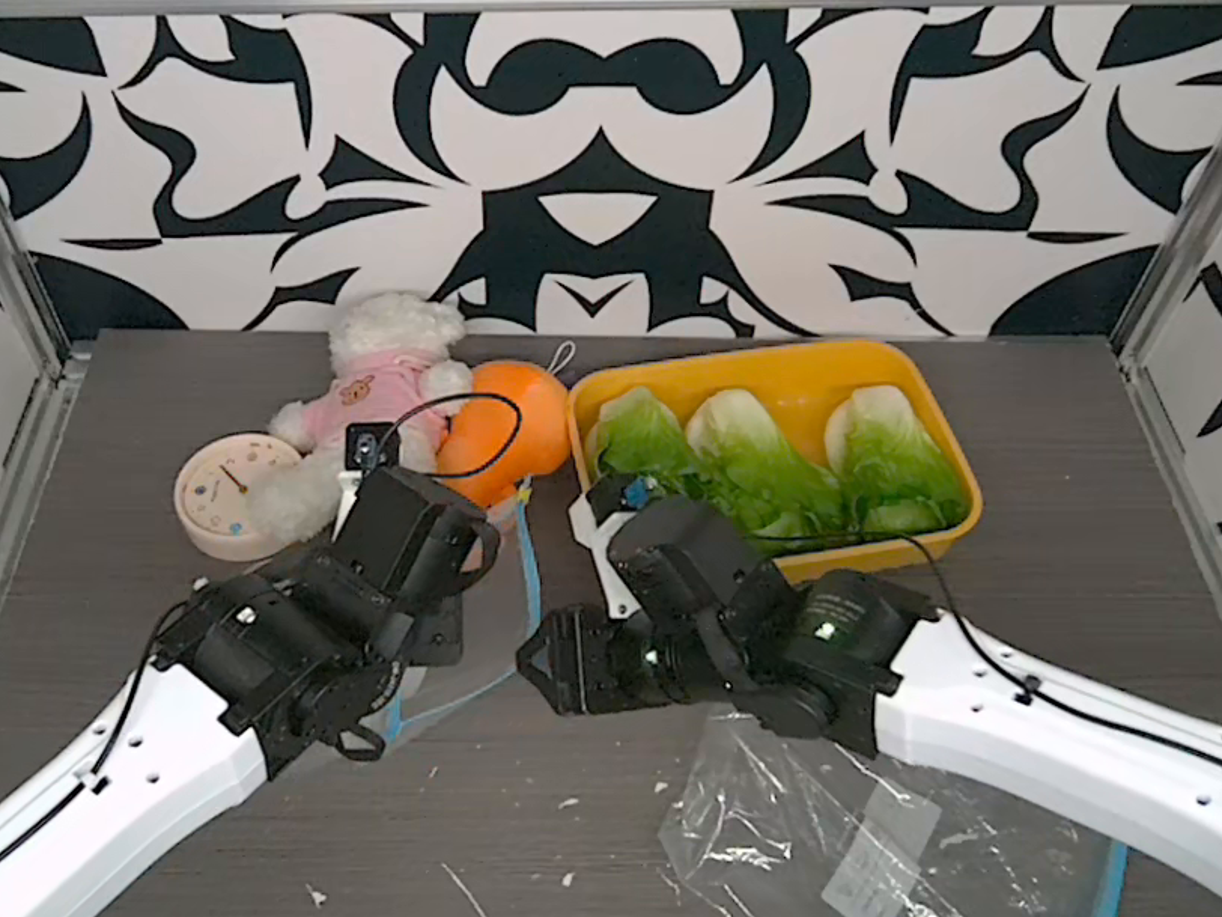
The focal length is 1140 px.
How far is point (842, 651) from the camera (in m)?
0.553
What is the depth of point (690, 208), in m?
1.157
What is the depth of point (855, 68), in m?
1.038
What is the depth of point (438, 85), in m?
1.043
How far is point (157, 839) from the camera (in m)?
0.476
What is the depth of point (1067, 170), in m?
1.129
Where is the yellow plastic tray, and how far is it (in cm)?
(831, 446), 108.2 cm
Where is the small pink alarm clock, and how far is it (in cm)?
(214, 512), 105.1 cm
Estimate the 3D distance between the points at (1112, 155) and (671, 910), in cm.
82.7
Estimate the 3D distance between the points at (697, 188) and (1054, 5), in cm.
35.0
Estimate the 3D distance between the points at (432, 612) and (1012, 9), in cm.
77.8
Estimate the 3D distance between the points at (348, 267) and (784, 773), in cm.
66.9
